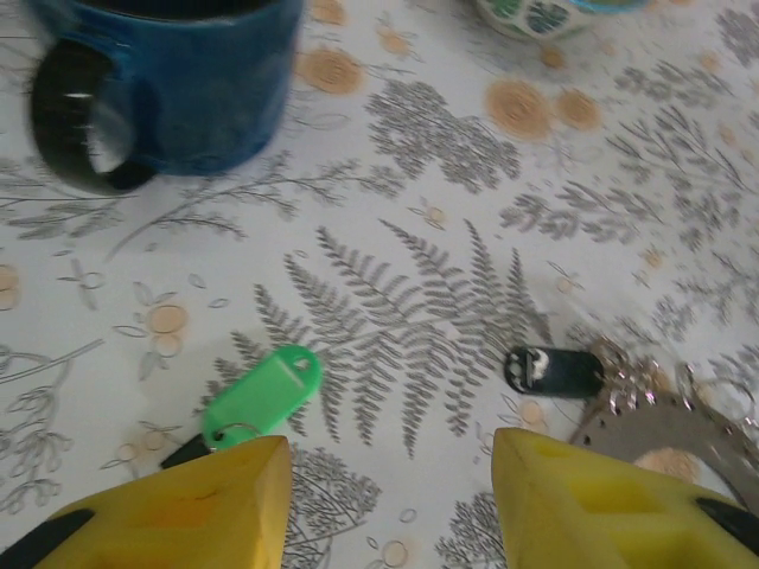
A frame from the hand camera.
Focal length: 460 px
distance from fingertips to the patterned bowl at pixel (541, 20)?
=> 237 mm
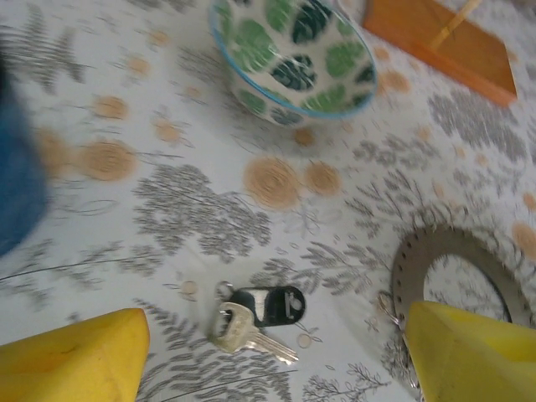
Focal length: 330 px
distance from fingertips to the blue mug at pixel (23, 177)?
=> 120 mm
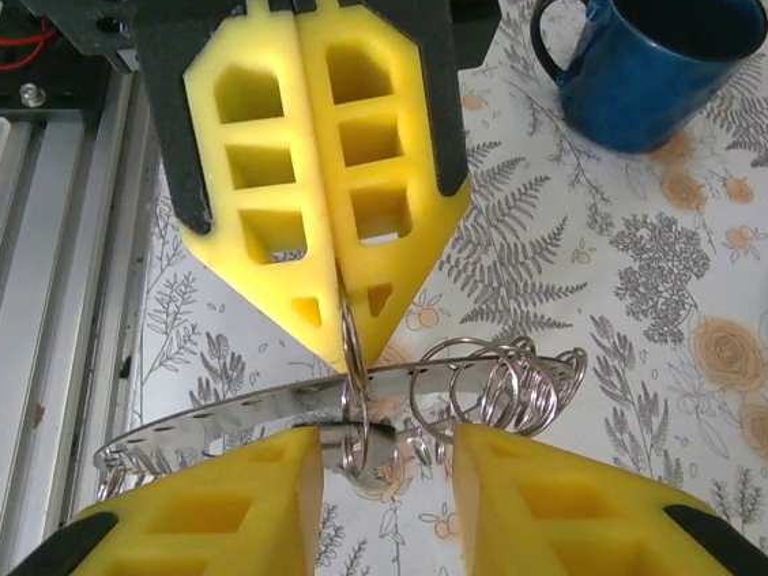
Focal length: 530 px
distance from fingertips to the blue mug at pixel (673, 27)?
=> 346 mm
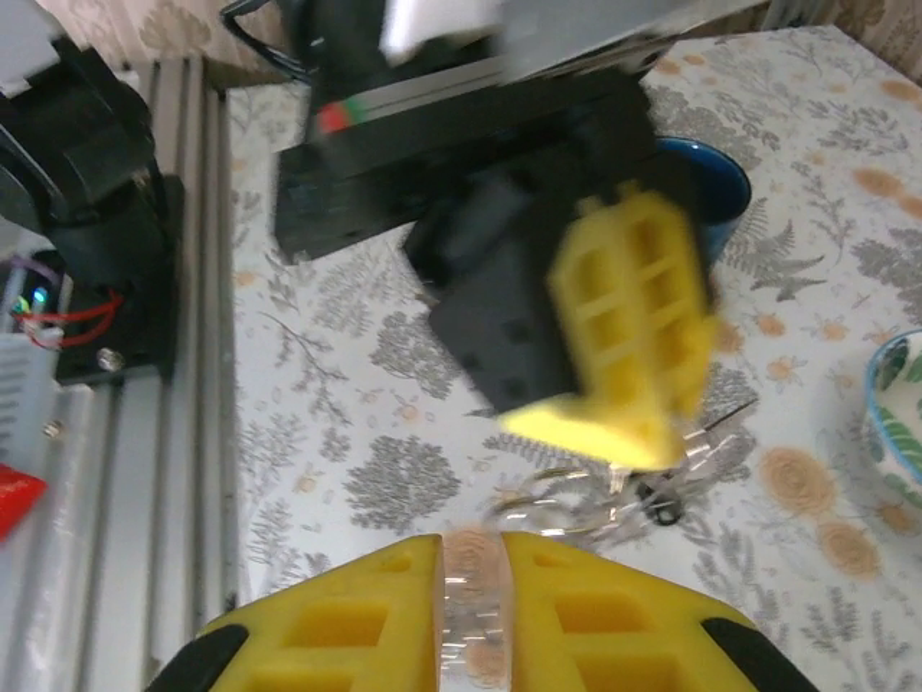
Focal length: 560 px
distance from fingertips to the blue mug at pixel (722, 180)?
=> 349 mm
